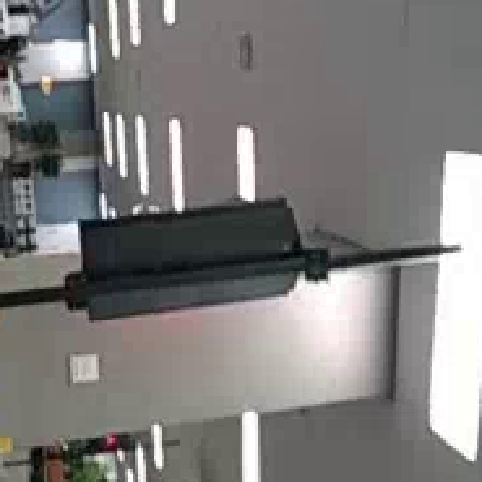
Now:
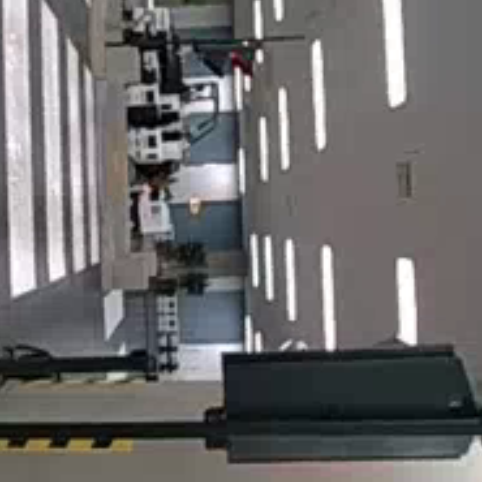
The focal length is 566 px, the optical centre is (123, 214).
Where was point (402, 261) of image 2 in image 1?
[242, 131]
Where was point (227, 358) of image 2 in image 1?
[85, 226]
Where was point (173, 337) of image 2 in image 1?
[30, 219]
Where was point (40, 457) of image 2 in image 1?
out of view
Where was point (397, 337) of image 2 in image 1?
[236, 195]
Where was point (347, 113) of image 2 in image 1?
out of view
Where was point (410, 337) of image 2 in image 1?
[248, 196]
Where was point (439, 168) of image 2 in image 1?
[276, 39]
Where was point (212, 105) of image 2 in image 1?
out of view
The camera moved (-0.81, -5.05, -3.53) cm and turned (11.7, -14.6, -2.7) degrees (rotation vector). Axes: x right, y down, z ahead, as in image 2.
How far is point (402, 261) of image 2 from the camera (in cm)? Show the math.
In image 1: (242, 131)
Lens distortion: small
Without the rotation = (242, 131) rotated by (-11.7, 14.6, 2.7) degrees = (405, 255)
Parallax in y = 255 − 261 = -6 px, too small to triangulate
Depth ≈ 422.8 cm
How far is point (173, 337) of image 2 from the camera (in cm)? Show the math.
In image 1: (30, 219)
Lens distortion: small
Without the rotation = (30, 219) rotated by (-11.7, 14.6, 2.7) degrees = (172, 335)
Parallax in y = 335 − 337 = -2 px, too small to triangulate
Depth ≈ 1196.5 cm
